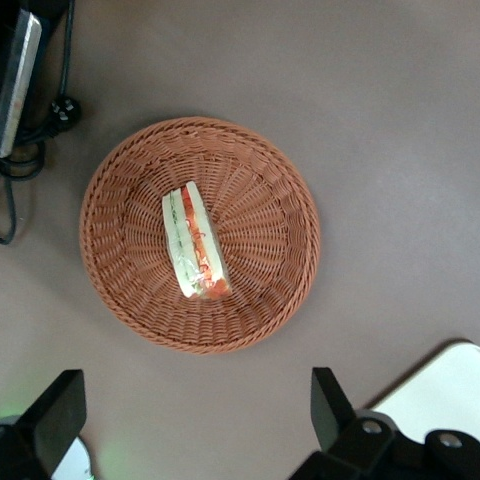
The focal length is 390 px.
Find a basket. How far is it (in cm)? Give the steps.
Location: (274, 294)
Endpoints: (127, 139), (272, 332)
Apparent size = sqrt((272 - 127)^2 + (332 - 139)^2) = 241 px
True size: about 29.0 cm
Distance = focal length * true size / apparent size = 390 * 29.0 / 241 = 46.9 cm
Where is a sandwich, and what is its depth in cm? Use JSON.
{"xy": [195, 247], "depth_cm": 42.3}
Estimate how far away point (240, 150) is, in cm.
45.7
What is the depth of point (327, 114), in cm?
47.1
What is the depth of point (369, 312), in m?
0.527
